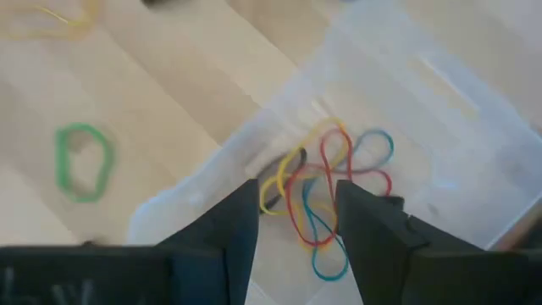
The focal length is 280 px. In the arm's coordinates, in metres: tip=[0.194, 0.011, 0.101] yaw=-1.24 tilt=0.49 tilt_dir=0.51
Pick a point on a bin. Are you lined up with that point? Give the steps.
Bin: at (212, 181)
Where the gripper would land: (297, 191)
Error right in the image ≈ -0.069 m
Error up in the image ≈ 0.008 m
Image right, in the arm's axes = (cos(yaw), sin(yaw)) = (cos(-1.24), sin(-1.24)) = (0.325, -0.946)
Image up, in the arm's axes = (-sin(yaw), cos(yaw)) = (0.946, 0.325)
Move = error right × image right + error up × image up = -0.069 × (0.325, -0.946) + 0.008 × (0.946, 0.325) = (-0.015, 0.068) m
New position = tip + move = (0.194, 0.011) + (-0.015, 0.068) = (0.179, 0.079) m
Distance to move = √((-0.015)² + 0.068²) = 0.070 m
Lined up (within 0.02 m)? 0.070 ≥ 0.02, so no
